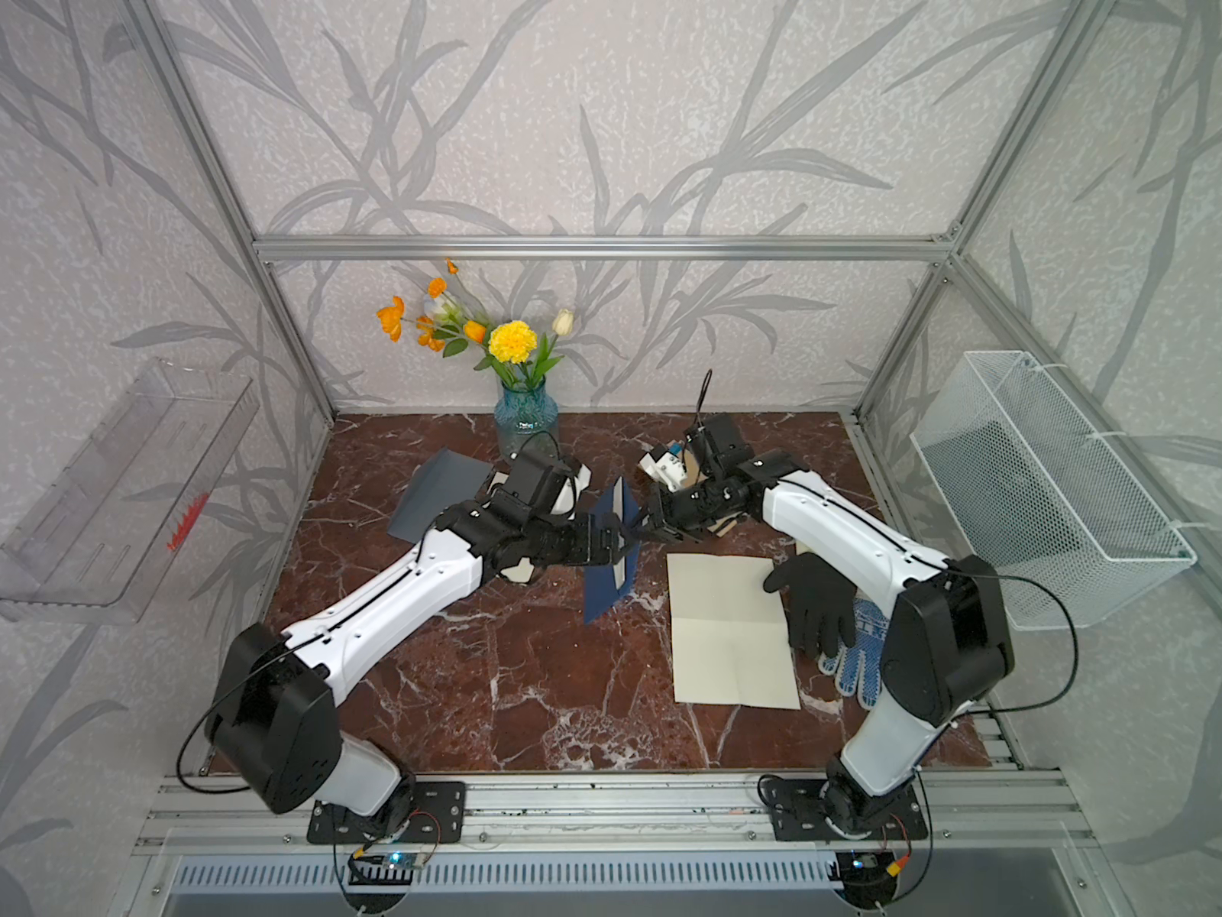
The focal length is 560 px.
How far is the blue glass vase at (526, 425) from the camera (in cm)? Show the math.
Actual size ≈ 12.0 cm
Edge pixels: (494, 425), (557, 425)
Size in the image = 557 - 494 = 63 px
Distance = focal length × actual size / size in the image = 560 × 12.0 / 63 = 106.7 cm
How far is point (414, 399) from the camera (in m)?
1.252
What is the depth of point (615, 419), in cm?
122.8
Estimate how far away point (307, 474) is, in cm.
118.7
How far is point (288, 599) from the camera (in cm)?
95.6
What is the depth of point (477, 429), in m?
1.209
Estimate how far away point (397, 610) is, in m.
0.488
